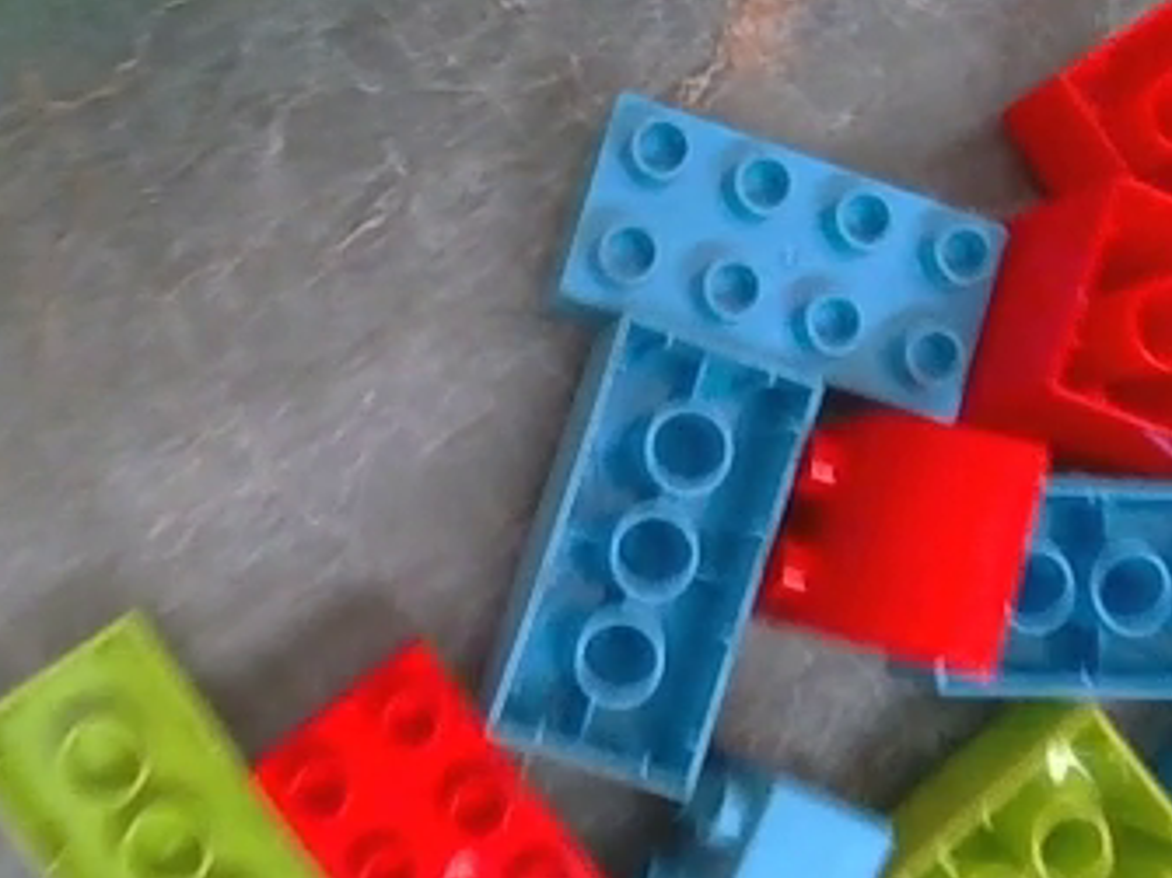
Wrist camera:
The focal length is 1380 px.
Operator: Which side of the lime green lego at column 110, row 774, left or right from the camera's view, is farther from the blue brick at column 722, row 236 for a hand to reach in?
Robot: left
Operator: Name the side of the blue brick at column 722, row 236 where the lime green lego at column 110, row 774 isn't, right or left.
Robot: right
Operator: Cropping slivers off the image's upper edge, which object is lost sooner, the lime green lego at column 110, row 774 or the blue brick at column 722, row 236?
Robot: the blue brick
